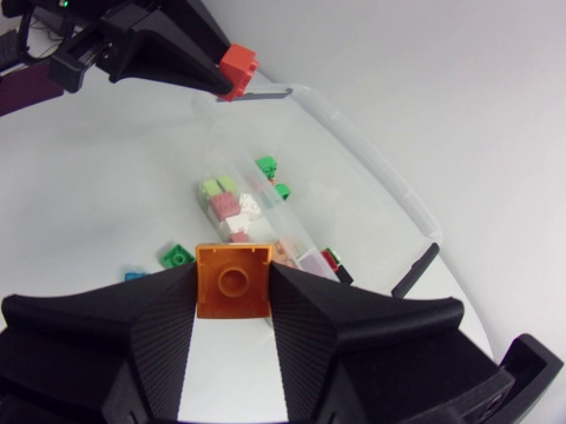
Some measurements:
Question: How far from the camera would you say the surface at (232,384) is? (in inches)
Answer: Relative to the camera, the surface at (232,384) sits at a depth of 10.3 in.

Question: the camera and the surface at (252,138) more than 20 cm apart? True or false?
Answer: True

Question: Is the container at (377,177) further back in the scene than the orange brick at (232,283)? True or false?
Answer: True

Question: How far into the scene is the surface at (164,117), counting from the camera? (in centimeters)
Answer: The camera is separated from the surface at (164,117) by 47.2 cm.

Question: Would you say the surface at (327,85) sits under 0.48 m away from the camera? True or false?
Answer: False

